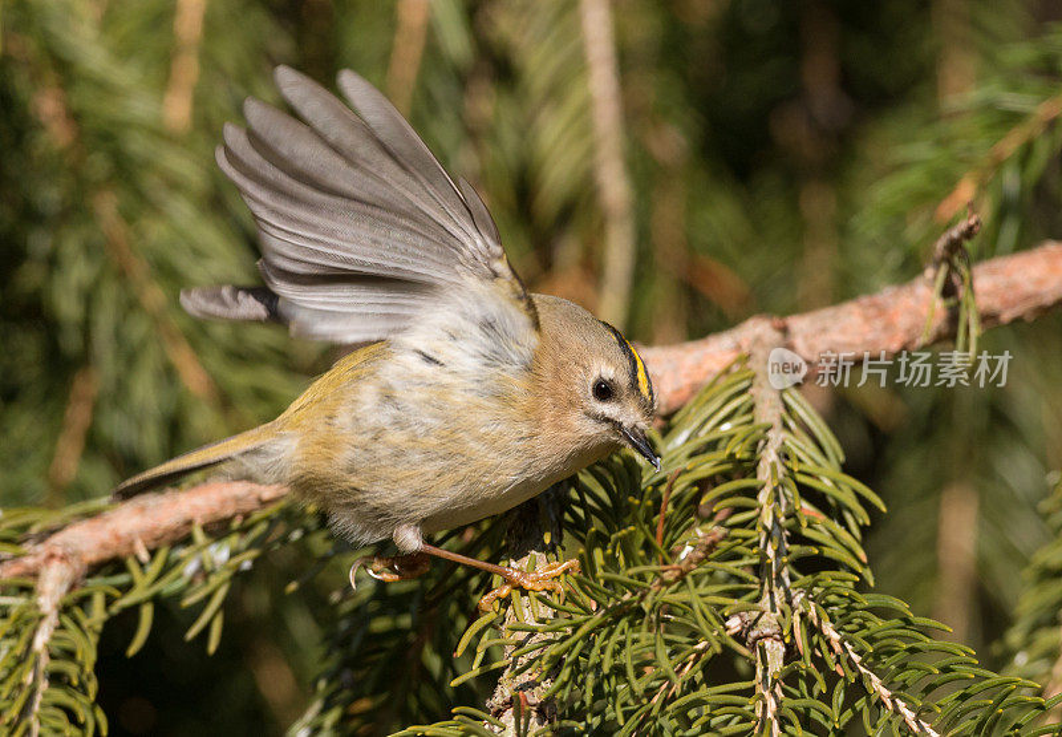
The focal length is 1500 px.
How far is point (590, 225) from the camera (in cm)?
29.4
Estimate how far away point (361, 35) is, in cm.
29.3
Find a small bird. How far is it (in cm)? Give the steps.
Position in the image: (418, 333)
Endpoints: (251, 98), (554, 584)
Size in the image = √((554 − 251)² + (584 − 98)²) = 573 px
Real size ≈ 8.8 cm
Distance = focal length × real size / size in the image = 1500 × 8.8 / 573 = 23.0 cm
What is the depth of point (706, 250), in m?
0.314
